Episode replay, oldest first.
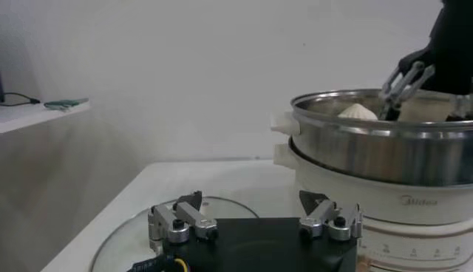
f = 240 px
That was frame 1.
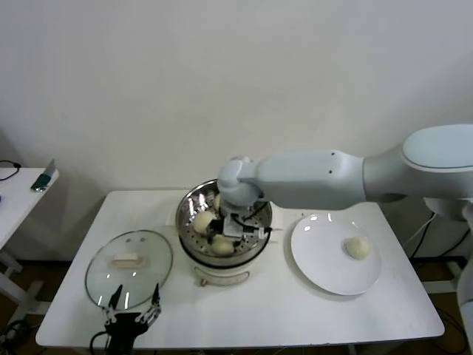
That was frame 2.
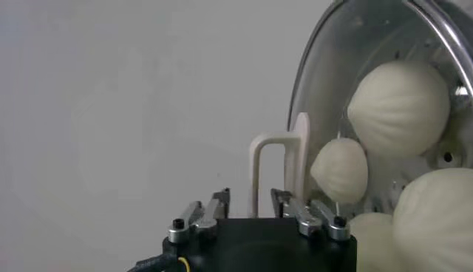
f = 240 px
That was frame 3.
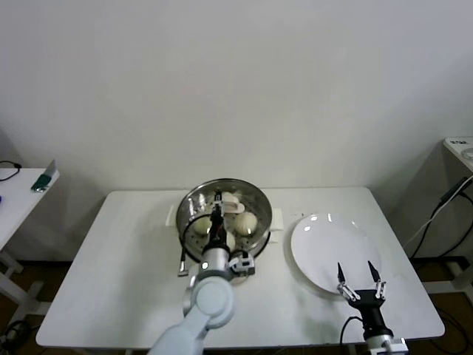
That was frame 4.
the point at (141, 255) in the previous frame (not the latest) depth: 522 millimeters
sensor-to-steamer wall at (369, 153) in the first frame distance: 286 millimeters
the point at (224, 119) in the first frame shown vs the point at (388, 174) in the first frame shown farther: the point at (224, 119) in the first frame shown
